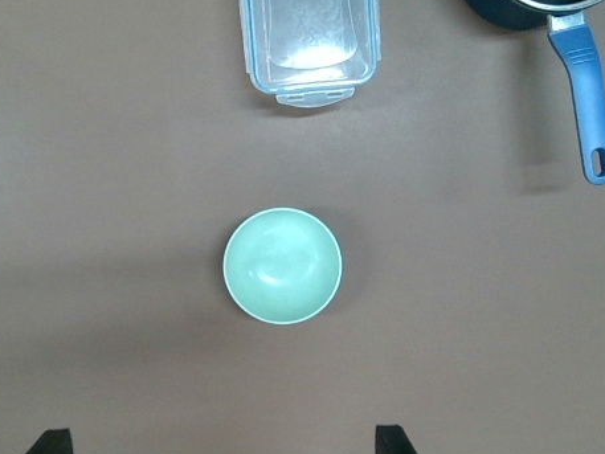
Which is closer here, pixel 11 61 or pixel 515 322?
pixel 11 61

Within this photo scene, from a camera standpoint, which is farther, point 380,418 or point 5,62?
point 380,418

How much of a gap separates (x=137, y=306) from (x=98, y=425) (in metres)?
0.172

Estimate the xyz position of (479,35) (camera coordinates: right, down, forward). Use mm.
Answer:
(200, -217, 608)

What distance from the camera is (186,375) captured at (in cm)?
63.6

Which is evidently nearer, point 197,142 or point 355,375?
point 197,142

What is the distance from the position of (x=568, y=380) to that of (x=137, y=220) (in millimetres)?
573

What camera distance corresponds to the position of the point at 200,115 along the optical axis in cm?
60.1

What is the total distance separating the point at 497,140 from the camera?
2.041 feet

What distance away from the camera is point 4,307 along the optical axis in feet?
2.016

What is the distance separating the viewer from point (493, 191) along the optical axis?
2.063 feet

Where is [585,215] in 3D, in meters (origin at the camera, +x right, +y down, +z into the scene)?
(0.335, -0.013, 0.637)

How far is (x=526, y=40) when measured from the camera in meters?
0.611

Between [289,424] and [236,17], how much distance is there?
0.501 metres

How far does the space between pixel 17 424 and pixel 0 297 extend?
173 mm

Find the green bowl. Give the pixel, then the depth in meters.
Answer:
(283, 266), 0.622 meters

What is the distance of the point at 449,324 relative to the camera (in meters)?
0.645

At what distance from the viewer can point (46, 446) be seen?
0.417 feet
